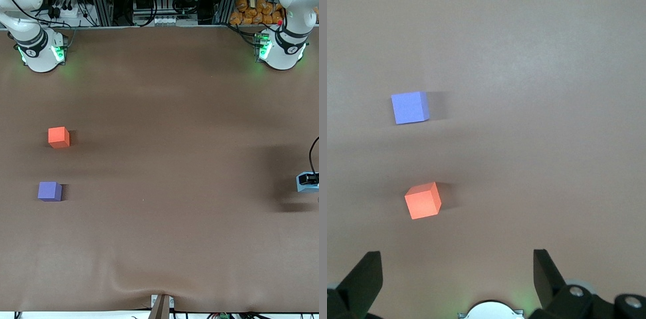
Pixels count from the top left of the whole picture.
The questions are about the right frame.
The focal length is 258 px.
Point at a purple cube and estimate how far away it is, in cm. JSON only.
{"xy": [408, 108], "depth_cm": 52.6}
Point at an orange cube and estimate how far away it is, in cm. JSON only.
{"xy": [423, 200], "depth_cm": 58.2}
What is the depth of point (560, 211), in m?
0.645
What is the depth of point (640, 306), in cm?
9.1
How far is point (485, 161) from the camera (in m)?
0.616
